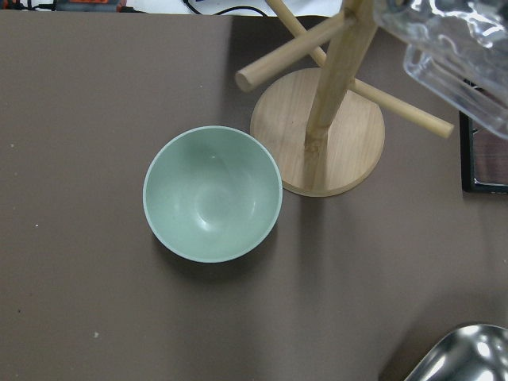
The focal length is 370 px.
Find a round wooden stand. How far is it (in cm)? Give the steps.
Location: (329, 171)
Edge pixels: (258, 100), (371, 171)
Size in pixels = sqrt((371 - 258)^2 + (171 - 100)^2) = 133 px
Physical size ≈ 14.8 cm
Depth = focal length * physical size / size in pixels = 370 * 14.8 / 133 = 41.2 cm
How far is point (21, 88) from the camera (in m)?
0.441
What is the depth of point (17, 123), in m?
0.433
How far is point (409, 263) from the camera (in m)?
0.388
